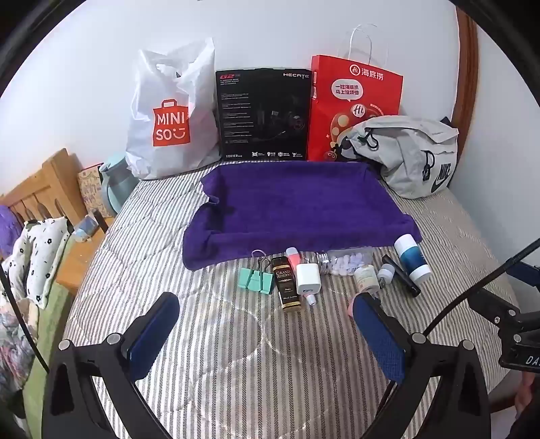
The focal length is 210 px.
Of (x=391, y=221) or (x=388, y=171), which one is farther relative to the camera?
(x=388, y=171)

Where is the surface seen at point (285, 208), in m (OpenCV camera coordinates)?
(0.033, -0.045, 0.362)

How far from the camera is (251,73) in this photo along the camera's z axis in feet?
1.125

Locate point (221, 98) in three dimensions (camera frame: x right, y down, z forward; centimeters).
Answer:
(-10.0, -30.3, 38.3)

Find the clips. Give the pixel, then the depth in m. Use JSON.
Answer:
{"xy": [255, 279], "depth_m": 0.256}

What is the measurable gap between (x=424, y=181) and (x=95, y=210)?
920mm

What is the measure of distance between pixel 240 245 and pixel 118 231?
26.5 centimetres

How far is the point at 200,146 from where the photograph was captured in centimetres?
42.7

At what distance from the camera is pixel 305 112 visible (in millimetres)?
411

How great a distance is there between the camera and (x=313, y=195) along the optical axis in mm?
388

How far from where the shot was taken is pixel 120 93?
382 mm

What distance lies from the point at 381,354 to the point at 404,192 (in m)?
0.439

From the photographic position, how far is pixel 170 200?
397 mm

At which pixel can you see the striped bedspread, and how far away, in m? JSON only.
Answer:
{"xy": [142, 236], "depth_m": 0.327}

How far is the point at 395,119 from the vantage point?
31.1cm

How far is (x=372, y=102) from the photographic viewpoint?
361mm

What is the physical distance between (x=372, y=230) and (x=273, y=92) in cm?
34.9

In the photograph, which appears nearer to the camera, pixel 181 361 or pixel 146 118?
pixel 181 361

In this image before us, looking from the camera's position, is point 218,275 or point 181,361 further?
point 218,275
